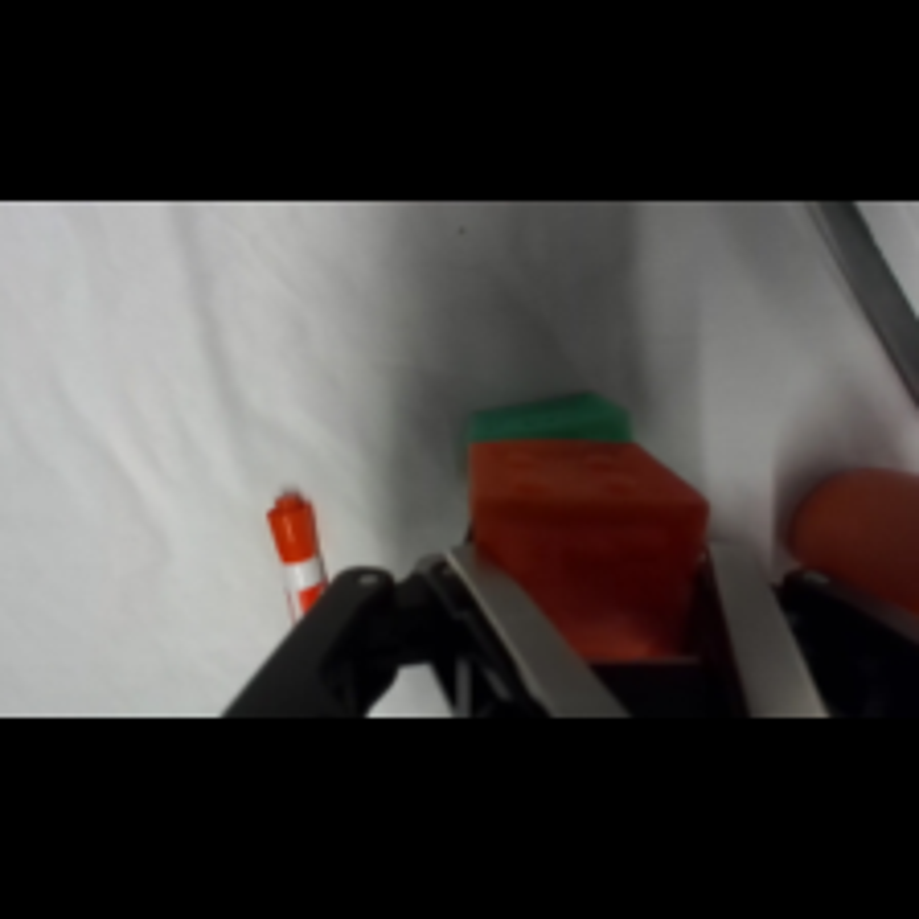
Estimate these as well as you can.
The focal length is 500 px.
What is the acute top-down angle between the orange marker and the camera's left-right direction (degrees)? 81
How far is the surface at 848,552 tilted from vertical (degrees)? 7
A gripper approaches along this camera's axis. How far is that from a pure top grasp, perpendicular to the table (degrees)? 13
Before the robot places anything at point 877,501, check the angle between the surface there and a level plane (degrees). 84
